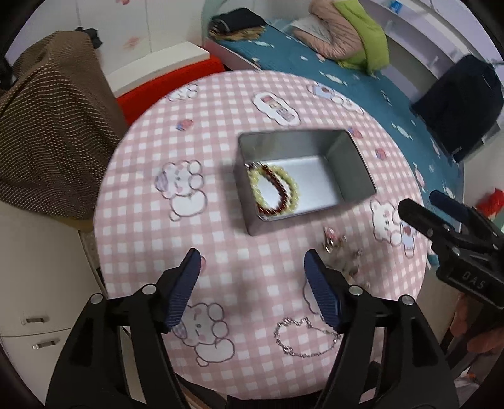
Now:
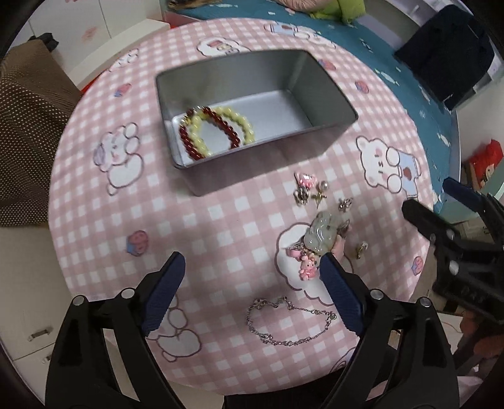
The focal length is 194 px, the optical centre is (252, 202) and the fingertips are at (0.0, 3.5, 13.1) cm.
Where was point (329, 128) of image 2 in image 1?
[354, 201]
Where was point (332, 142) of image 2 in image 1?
[353, 206]
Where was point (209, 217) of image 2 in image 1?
[258, 253]
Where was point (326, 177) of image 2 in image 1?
[346, 232]
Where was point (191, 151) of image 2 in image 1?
[255, 202]
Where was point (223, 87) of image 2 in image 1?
[280, 151]
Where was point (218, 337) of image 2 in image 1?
[250, 346]
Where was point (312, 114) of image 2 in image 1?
[342, 183]
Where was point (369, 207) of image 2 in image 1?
[374, 256]
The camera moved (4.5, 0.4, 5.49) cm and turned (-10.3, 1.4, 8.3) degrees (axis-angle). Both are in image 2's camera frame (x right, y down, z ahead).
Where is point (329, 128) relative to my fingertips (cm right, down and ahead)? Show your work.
Same point in image 1: (354, 201)
Lens distortion: too large to triangulate
Depth ≈ 12.5 cm
Right of the camera ≈ 5.6 cm
Down from the camera ≈ -5.3 cm
From the fingertips = (right, down, depth) − fingertips = (5.6, -5.3, 12.5) − (0.0, 3.5, 13.1) = (5.6, -8.8, -0.6) cm
Between the fingers? no
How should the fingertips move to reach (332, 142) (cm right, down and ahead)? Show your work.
Same point in image 1: (353, 206)
Lens distortion: too large to triangulate
Depth ≈ 16.1 cm
Right of the camera ≈ 7.3 cm
Down from the camera ≈ -5.5 cm
From the fingertips = (right, down, depth) − fingertips = (7.3, -5.5, 16.1) − (0.0, 3.5, 13.1) = (7.3, -9.0, 3.0) cm
Between the fingers? no
